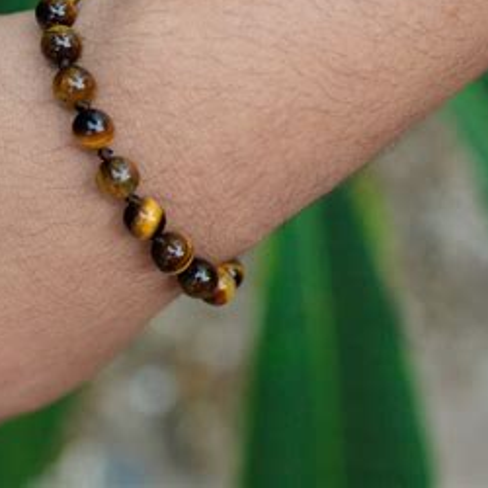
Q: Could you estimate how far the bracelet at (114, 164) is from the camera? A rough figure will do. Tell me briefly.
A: 13 inches from the camera.
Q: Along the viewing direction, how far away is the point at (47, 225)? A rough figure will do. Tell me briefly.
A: Looks like 14 inches.
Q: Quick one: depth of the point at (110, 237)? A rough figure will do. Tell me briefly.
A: Maybe 14 inches.
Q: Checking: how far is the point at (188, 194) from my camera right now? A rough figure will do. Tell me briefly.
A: The camera is 14 inches from the point at (188, 194).
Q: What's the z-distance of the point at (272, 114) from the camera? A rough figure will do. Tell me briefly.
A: The depth is 13 inches.
